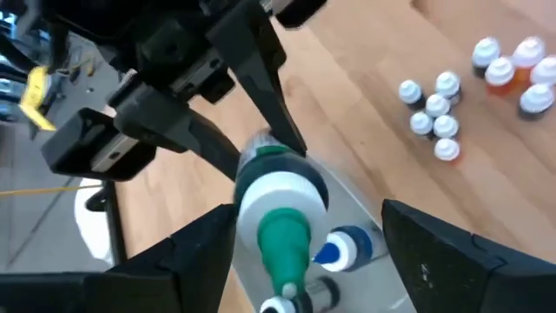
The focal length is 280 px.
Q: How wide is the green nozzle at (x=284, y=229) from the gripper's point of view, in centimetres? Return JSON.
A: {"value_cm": 1.2}
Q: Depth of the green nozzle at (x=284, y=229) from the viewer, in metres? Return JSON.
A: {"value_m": 0.073}
